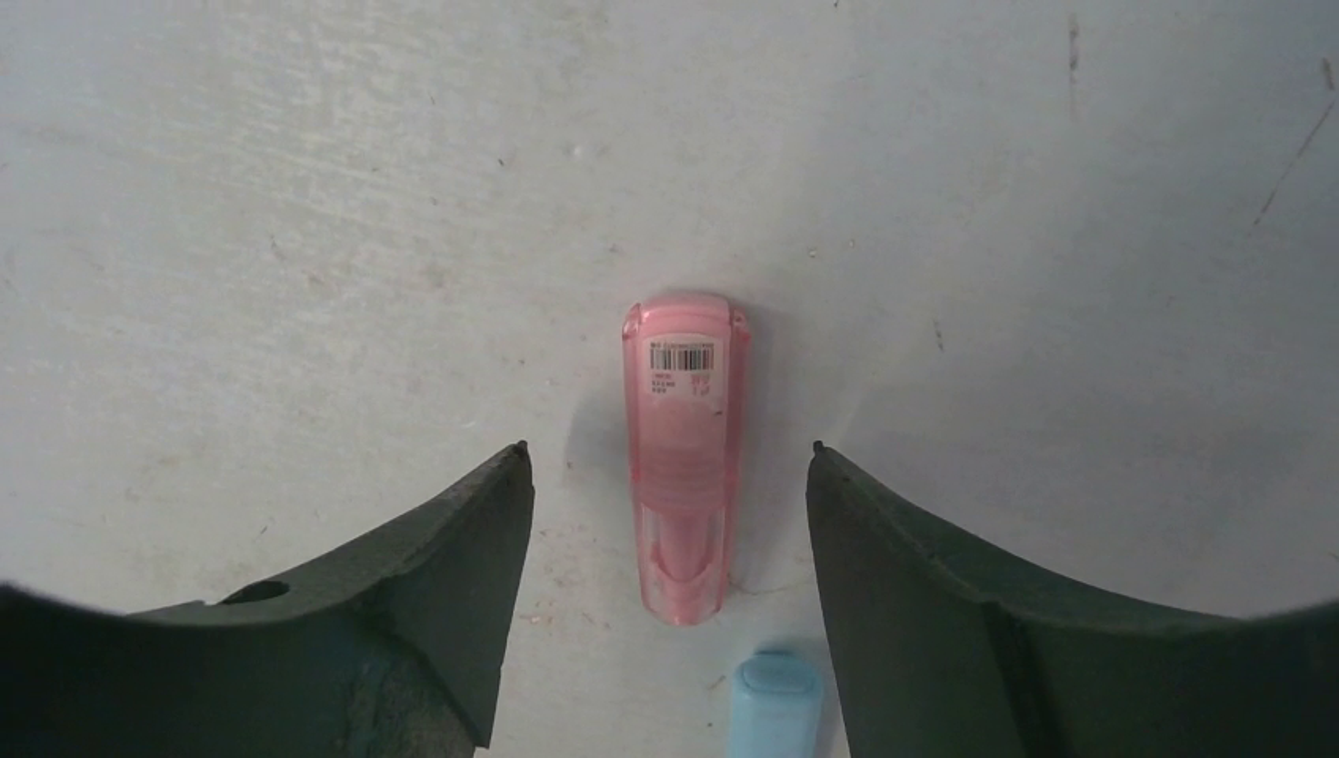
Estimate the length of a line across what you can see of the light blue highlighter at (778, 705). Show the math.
Real size ≈ 2.3 cm
Edge pixels: (731, 705), (821, 705)
Size in the image = 821 - 731 = 90 px
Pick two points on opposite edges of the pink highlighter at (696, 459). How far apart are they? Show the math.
Real size ≈ 2.4 cm
Edge pixels: (630, 459), (739, 459)
Size in the image = 739 - 630 = 109 px
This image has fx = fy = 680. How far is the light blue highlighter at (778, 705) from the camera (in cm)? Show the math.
Depth = focal length × real size / size in the image = 680 × 2.3 / 90 = 17.4 cm
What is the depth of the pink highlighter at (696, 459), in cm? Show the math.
Depth = focal length × real size / size in the image = 680 × 2.4 / 109 = 15.0 cm
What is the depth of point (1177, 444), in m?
0.157
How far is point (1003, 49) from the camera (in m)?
0.128
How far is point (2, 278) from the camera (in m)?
0.159
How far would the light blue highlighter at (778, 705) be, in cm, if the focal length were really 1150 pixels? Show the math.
Depth = focal length × real size / size in the image = 1150 × 2.3 / 90 = 29.4 cm
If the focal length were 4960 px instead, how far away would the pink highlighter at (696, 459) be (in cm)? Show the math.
Depth = focal length × real size / size in the image = 4960 × 2.4 / 109 = 109.2 cm
